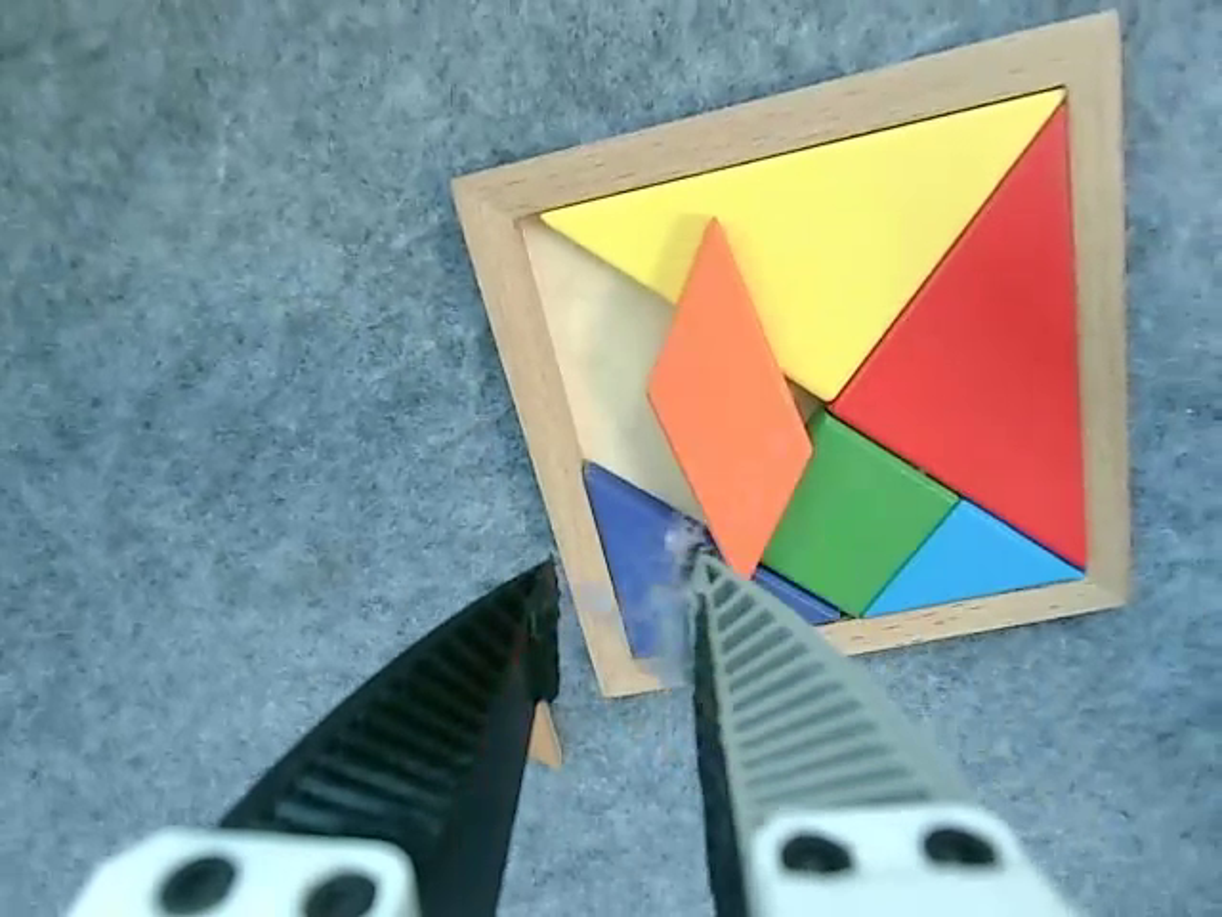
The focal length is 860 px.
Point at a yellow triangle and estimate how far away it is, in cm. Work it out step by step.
Pixel: (837, 228)
Edge pixels: (802, 151), (854, 369)
Span in the image = sqrt((854 - 802)^2 + (369 - 151)^2) = 224 px
Real span: about 4.3 cm
Distance from the camera = focal length * real span / span in the image = 860 * 4.3 / 224 = 16.5 cm
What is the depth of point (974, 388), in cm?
17.3
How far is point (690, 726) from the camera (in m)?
0.218
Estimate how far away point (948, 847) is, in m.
0.076
